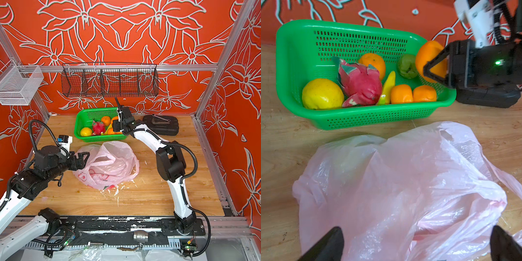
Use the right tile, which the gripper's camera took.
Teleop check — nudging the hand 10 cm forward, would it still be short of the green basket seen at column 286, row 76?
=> Yes.
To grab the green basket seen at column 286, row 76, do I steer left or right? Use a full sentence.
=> The green basket seen at column 286, row 76 is positioned to the gripper's left.
